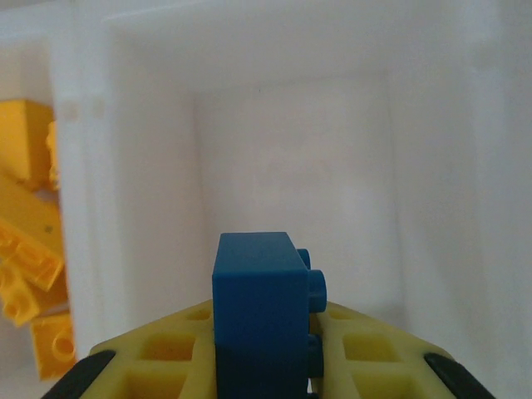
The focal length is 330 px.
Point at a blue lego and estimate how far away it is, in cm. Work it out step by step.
Pixel: (267, 288)
Endpoints: (214, 315), (308, 315)
Size in the image = 308 - 214 = 94 px
True size ≈ 1.9 cm
Distance from the camera = focal length × true size / size in the image = 330 × 1.9 / 94 = 6.7 cm
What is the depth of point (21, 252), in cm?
15.4
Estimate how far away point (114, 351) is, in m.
0.064
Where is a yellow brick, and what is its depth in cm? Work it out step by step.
Pixel: (25, 120)
Endpoints: (26, 100), (26, 184)
Size in the image = 184 - 100 = 84 px
True size ≈ 3.9 cm
Distance from the camera = focal length × true size / size in the image = 330 × 3.9 / 84 = 15.3 cm
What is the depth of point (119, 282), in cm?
10.3
